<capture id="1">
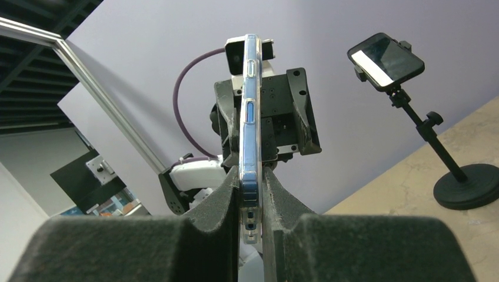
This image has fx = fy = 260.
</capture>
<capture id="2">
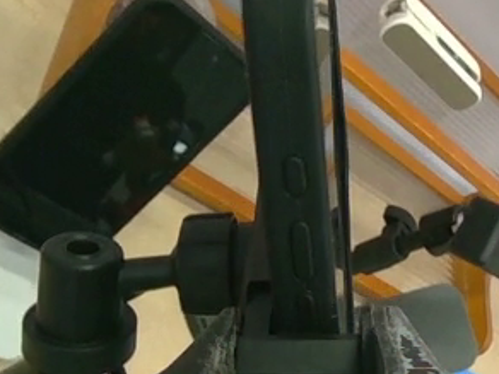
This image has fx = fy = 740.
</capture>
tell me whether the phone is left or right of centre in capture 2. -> left
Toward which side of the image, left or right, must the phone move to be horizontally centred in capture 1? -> left
